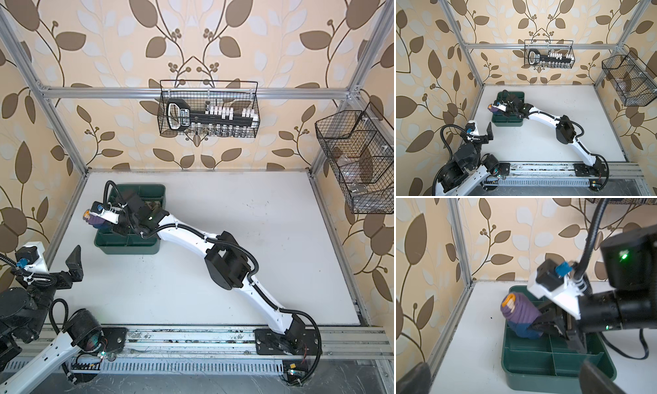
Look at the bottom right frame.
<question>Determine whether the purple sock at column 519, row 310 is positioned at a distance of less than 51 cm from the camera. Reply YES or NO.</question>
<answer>YES</answer>
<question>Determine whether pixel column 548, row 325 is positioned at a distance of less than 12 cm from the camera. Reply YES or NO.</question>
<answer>NO</answer>
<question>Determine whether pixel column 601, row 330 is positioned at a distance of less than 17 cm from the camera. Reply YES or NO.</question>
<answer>NO</answer>
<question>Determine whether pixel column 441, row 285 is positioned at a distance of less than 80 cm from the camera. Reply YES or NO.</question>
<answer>YES</answer>
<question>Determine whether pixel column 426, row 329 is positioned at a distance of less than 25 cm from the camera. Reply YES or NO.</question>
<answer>NO</answer>
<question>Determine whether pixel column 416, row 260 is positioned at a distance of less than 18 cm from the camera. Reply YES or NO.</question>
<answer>NO</answer>
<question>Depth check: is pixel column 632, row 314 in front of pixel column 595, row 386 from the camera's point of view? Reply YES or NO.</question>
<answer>NO</answer>
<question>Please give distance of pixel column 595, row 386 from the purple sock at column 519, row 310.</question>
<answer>~19.3 cm</answer>
